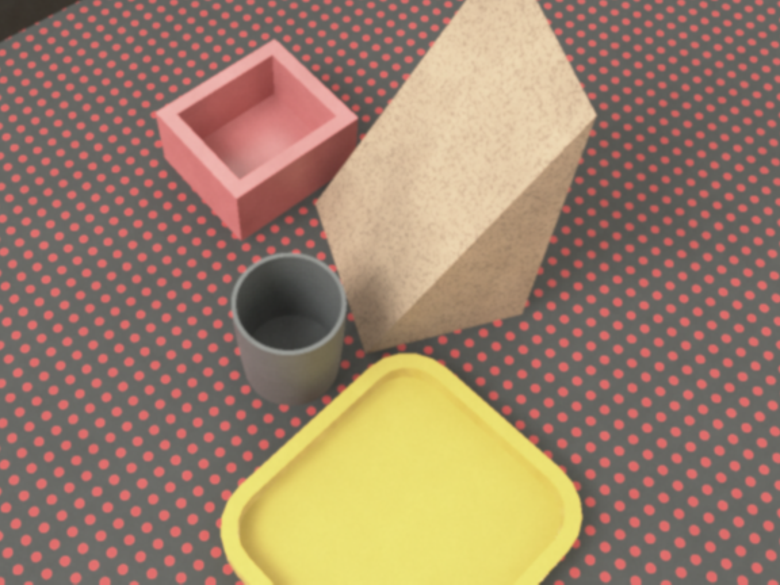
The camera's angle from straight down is 29 deg.
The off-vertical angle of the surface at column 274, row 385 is 2 deg.
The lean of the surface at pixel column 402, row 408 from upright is 90 deg.
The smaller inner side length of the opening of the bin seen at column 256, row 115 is 5.6 cm.
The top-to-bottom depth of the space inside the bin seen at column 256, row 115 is 3.4 cm.
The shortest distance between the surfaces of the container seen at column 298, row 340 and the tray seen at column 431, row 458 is 0.9 cm.
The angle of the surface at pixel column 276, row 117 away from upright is 90 deg.
